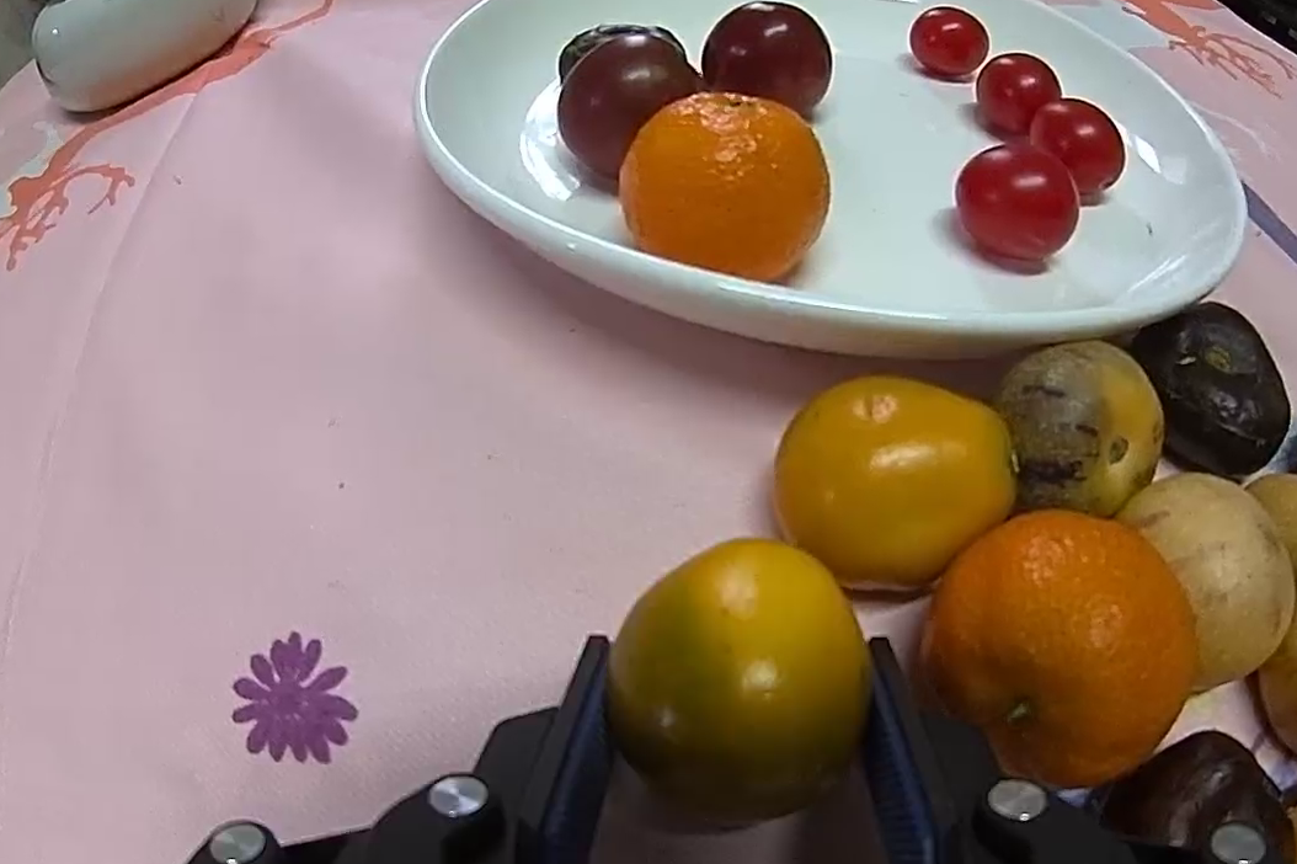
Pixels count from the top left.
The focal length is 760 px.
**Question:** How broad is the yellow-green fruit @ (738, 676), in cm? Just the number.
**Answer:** 3.6

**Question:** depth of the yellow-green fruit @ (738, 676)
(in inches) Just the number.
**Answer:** 3.6

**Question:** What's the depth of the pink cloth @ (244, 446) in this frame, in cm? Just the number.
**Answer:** 14.5

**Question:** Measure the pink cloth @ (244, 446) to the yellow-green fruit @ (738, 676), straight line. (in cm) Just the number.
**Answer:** 12.7

